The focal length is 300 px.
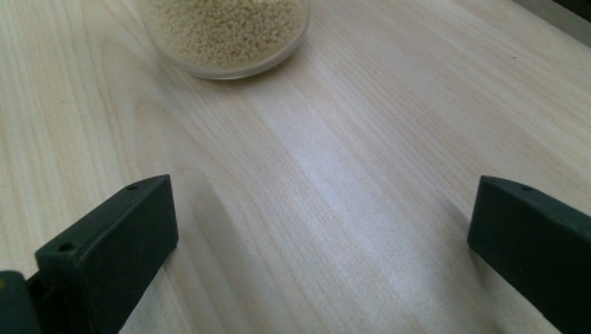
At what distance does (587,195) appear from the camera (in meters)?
0.121

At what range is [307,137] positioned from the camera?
13.3 cm

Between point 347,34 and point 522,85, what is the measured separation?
0.300ft

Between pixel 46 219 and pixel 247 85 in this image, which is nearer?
pixel 46 219

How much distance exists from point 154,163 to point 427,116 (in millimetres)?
122

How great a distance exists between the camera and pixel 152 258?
0.254 feet

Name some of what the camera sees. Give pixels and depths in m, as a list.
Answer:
- grain jar (227, 35): 0.120 m

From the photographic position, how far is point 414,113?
0.140 metres

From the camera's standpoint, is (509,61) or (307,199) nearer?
(307,199)

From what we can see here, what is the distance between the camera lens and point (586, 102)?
144 millimetres

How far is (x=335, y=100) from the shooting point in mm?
143

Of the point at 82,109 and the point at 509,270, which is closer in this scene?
the point at 509,270

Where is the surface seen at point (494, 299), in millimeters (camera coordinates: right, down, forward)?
(68, 45, 102)

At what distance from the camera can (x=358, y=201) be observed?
0.119 meters

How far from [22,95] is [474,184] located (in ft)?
0.678

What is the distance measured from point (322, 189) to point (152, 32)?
3.83 inches

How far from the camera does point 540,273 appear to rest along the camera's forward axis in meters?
0.067

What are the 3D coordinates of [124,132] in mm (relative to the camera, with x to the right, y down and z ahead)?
(-75, -15, 133)
